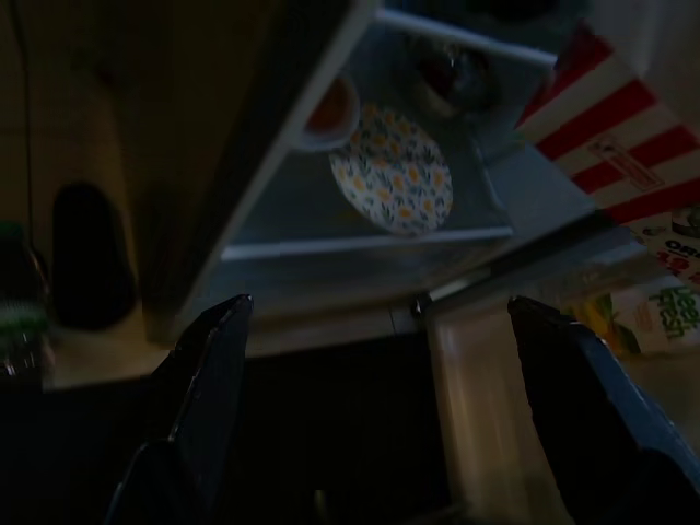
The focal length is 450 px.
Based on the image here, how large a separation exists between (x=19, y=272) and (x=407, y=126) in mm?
568

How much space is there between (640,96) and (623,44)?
0.100ft

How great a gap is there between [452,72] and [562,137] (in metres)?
0.399

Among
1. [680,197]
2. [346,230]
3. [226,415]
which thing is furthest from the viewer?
[346,230]

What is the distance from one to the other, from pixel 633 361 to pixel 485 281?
0.283 metres

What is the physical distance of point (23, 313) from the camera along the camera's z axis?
21.89 inches

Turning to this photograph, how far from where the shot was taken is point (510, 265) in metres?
0.675

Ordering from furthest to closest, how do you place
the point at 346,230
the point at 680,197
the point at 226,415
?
1. the point at 346,230
2. the point at 680,197
3. the point at 226,415

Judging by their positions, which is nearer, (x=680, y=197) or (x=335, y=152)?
(x=680, y=197)

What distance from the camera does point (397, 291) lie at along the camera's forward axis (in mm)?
813

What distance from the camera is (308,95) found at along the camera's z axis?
0.211 m

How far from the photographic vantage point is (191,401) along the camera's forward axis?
71 millimetres

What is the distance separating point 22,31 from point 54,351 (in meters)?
0.522

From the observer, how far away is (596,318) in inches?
19.88

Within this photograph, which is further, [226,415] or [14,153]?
[14,153]

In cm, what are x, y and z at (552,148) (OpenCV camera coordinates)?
(14.1, -7.6, 30.8)

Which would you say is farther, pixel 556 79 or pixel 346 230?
pixel 346 230

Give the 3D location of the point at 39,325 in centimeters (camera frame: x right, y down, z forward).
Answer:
(-40.4, 8.9, 56.4)

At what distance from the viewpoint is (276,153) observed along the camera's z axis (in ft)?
0.827

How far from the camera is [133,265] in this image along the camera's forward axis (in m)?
0.675

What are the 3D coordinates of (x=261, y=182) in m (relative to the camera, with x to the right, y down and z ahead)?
(-0.058, -0.048, 0.282)

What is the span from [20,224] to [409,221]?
0.554 metres

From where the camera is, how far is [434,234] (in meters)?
0.593
